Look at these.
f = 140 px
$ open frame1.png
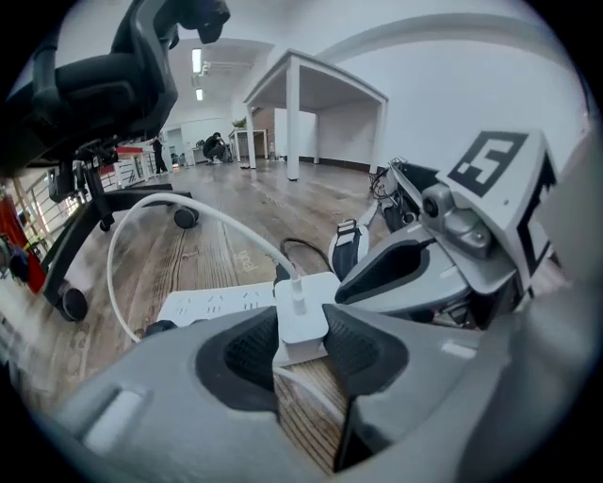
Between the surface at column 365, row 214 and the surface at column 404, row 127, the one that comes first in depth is the surface at column 365, row 214.
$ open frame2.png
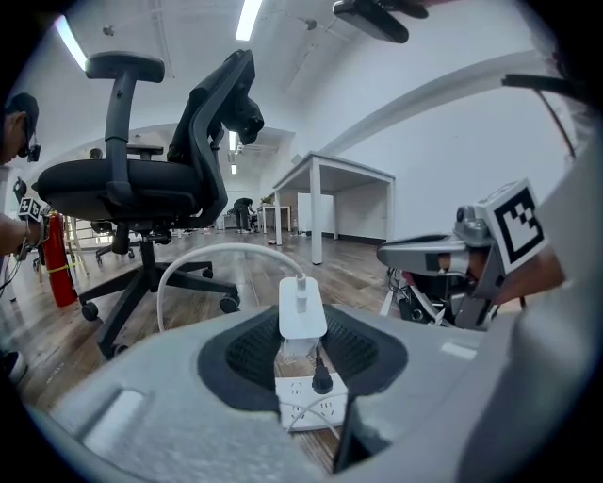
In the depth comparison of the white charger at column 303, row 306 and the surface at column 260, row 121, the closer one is the white charger at column 303, row 306.
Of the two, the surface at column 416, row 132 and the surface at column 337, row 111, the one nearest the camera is the surface at column 416, row 132.
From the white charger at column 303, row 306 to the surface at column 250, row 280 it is 683mm.
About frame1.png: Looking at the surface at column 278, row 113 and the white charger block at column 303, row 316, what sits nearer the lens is the white charger block at column 303, row 316.
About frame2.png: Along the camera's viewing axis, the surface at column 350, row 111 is 1426mm out.
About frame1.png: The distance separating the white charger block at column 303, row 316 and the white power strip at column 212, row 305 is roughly 108mm.
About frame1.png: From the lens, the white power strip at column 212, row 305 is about 135mm away.
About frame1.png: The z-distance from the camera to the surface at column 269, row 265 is 233mm.
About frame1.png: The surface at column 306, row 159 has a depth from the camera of 2041mm.
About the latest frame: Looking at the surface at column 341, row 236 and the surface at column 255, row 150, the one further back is the surface at column 255, row 150.
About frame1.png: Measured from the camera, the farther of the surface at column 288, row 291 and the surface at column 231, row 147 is the surface at column 231, row 147.
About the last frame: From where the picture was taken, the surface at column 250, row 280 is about 697mm away.
